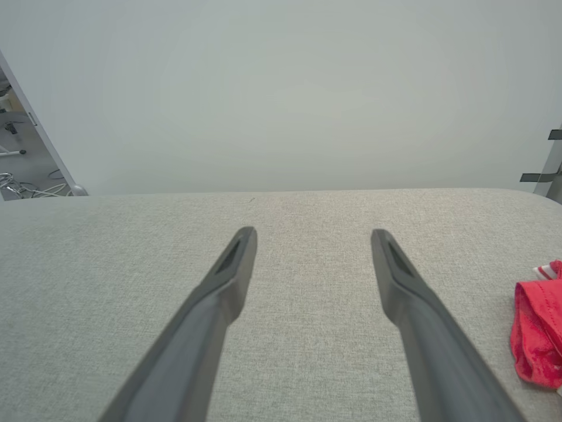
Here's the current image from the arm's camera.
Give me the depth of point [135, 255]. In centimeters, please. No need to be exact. 35
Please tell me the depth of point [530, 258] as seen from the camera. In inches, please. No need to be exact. 11
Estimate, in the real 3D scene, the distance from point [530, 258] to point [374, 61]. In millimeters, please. 396
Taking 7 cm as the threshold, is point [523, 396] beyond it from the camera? Yes
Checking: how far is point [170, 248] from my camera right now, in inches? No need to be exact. 14
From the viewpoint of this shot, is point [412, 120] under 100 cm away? Yes
